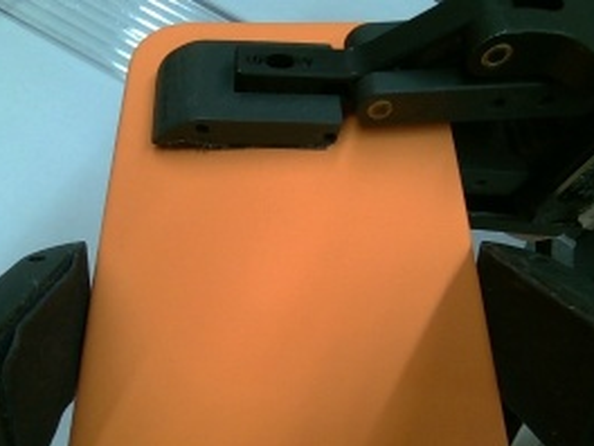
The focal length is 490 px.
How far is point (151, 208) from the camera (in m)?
0.093
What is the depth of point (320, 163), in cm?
9.7
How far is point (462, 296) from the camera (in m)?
0.088
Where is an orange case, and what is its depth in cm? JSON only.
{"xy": [286, 411], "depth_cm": 8.0}
